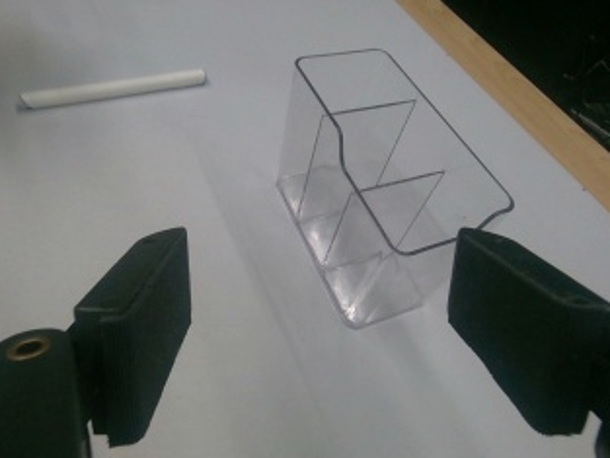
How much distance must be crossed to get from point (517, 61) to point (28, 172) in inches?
64.33

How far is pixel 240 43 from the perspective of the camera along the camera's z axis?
0.413 metres

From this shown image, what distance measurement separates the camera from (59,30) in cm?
37.2

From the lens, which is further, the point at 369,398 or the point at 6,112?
the point at 6,112

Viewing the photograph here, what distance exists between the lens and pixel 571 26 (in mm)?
1392

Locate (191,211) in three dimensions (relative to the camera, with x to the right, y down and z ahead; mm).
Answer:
(-78, -12, 287)

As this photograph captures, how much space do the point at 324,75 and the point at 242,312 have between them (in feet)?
0.488

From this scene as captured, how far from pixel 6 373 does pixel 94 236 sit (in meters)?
0.226

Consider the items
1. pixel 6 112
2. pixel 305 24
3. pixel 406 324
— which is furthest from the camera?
pixel 305 24

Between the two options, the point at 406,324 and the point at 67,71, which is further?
the point at 67,71

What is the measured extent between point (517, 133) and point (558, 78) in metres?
1.456

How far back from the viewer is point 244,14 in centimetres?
44.5

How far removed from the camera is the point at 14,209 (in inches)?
10.25

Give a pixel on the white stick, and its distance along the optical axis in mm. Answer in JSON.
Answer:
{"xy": [114, 88], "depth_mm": 332}

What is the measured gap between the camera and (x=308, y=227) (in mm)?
281

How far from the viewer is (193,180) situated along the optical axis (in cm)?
30.3

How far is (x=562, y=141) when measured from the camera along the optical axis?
44.6 cm

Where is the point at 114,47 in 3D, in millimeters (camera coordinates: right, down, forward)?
(-174, -166, 373)
